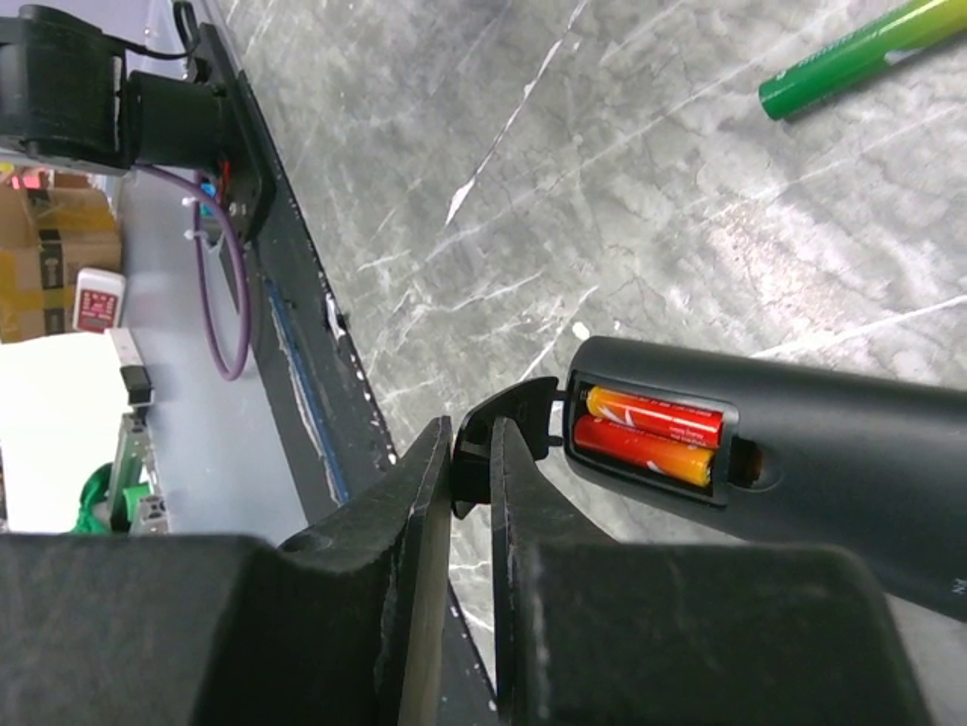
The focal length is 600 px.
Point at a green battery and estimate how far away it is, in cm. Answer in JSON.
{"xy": [790, 94], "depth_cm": 14.2}
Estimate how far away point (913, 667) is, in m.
0.029
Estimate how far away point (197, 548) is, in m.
0.034
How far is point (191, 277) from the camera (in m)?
0.560
